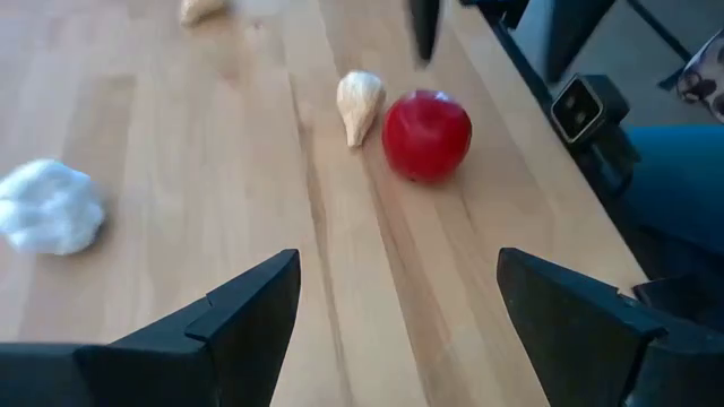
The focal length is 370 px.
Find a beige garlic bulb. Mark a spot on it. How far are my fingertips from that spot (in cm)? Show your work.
Where the fingertips would meet: at (399, 271), depth ≈ 11.0 cm
Beige garlic bulb: at (359, 104), depth ≈ 30.3 cm
Forward = object depth - fingertip depth = 30.3 - 11.0 = 19.3 cm
Right of the fingertips ≈ -1.5 cm
Down from the fingertips ≈ -10.4 cm
Distance = √(forward² + right² + down²) = √(19.3² + (-1.5)² + (-10.4)²) = 22.0 cm
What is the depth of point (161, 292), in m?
0.24
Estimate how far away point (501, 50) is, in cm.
39.5
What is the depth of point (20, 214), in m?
0.21
